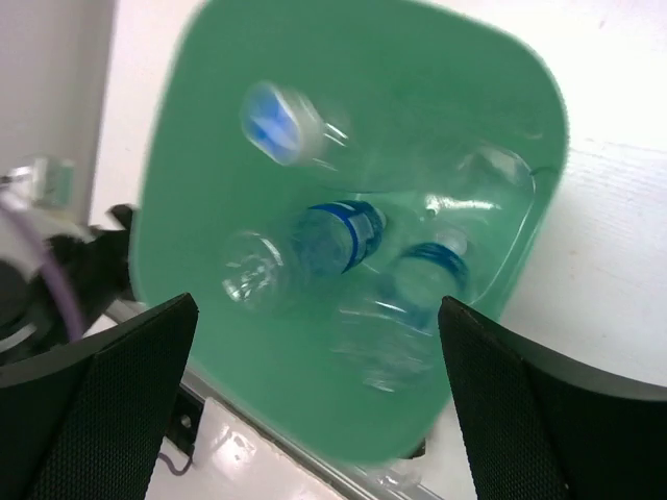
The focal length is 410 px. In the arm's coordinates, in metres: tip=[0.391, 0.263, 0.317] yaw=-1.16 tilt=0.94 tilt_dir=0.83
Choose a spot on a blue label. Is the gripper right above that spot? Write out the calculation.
Blue label: at (269, 125)
Going straight down, the gripper lands at: (472, 258)
Error right in the image ≈ -0.081 m
Error up in the image ≈ 0.091 m
Image right, in the arm's axes = (cos(yaw), sin(yaw)) = (cos(-1.16), sin(-1.16)) = (0.399, -0.917)
Image up, in the arm's axes = (-sin(yaw), cos(yaw)) = (0.917, 0.399)
Move = error right × image right + error up × image up = -0.081 × (0.399, -0.917) + 0.091 × (0.917, 0.399) = (0.051, 0.111) m
New position = tip + move = (0.391, 0.263) + (0.051, 0.111) = (0.442, 0.374) m
Distance to move = √(0.051² + 0.111²) = 0.122 m
Lined up (within 0.02 m)? 0.122 ≥ 0.02, so no
